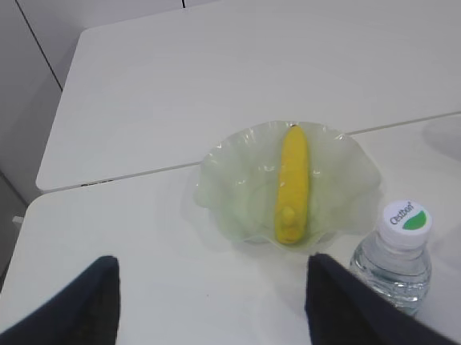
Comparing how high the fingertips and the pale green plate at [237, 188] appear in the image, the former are lower.
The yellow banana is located 28.5 cm from the end effector's fingertips.
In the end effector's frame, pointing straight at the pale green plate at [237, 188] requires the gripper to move down.
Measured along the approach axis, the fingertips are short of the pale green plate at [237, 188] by 40.0 cm.
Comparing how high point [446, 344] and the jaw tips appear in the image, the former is lower.
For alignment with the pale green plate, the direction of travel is right.
